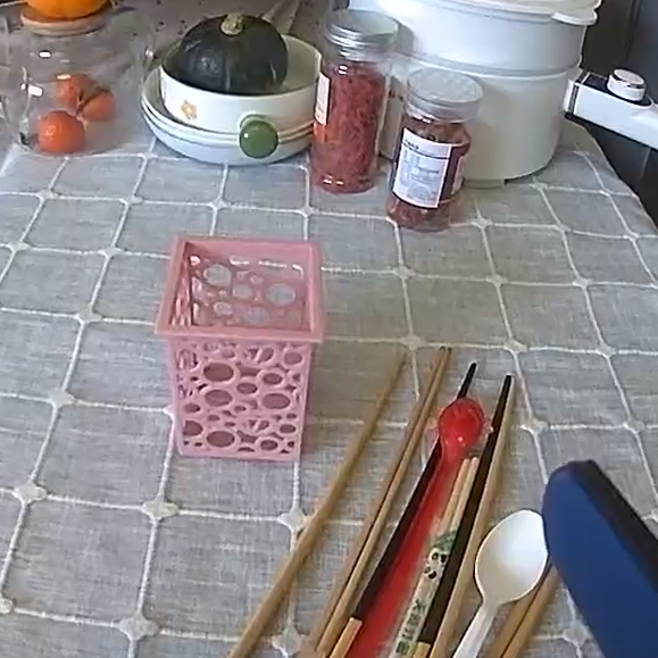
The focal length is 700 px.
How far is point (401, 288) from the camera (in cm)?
49.7
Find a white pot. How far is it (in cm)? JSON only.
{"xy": [501, 15], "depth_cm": 48.4}
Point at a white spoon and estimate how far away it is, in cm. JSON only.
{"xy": [514, 554], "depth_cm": 31.7}
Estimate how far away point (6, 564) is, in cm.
31.7
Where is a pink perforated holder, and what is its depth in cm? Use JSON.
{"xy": [255, 333], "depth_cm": 31.9}
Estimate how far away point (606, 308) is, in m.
0.48
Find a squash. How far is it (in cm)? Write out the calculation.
Location: (235, 51)
Endpoints: (174, 49), (287, 57)
Size in the image = sqrt((287 - 174)^2 + (57 - 49)^2) = 113 px
Physical size ≈ 10.1 cm
Depth = focal length * physical size / size in the image = 700 * 10.1 / 113 = 62.6 cm
